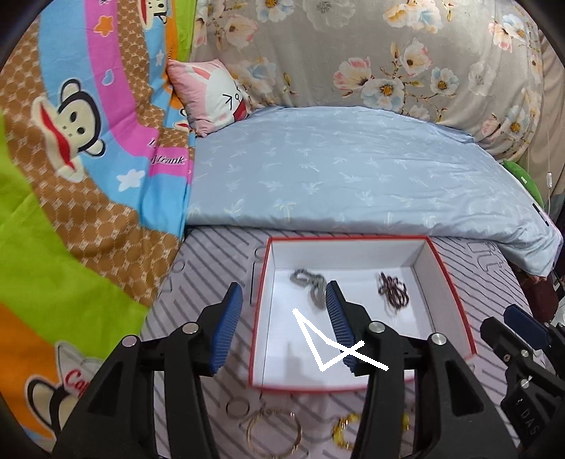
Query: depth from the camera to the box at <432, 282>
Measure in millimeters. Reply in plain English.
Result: The box at <432, 282> sits about 239 millimeters away.
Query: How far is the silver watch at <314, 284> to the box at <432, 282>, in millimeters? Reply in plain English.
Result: About 168 millimeters, straight-line.
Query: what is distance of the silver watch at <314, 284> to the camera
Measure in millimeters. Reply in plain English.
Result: That's 283 millimeters.
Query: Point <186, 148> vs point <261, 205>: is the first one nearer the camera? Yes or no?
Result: no
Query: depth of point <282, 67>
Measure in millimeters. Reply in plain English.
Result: That's 786 millimeters.
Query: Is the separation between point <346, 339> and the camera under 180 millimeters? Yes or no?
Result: yes
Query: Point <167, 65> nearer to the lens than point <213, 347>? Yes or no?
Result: no
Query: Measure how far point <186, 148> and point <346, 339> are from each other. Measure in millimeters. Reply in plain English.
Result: About 563 millimeters apart.
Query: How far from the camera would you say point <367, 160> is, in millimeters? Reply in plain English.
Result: Roughly 514 millimeters.
